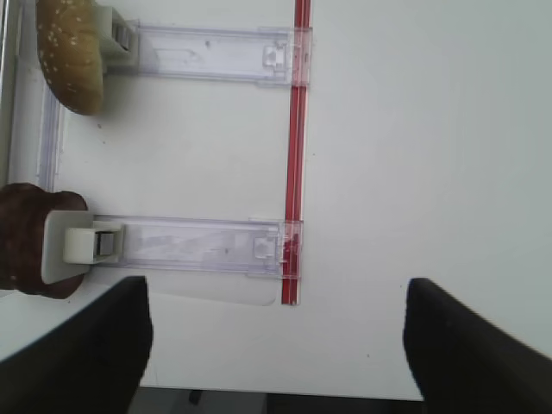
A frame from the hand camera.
**Question:** What distance separates the surface at <23, 21> from the surface at <89, 98>? (in mm) Leave out the unit.
**Answer:** 103

**Question:** What distance separates the surface at <205, 71> from the surface at <77, 73>? (in mm) Leave out the unit.
**Answer:** 89

**Question:** What distance separates the surface at <451, 262> from the surface at <161, 97>? (in mm) Leave out the unit.
**Answer:** 224

**Question:** Of the surface at <31, 366> and the surface at <451, 262>, which is a longer way from the camera?
**Answer:** surface at <451, 262>

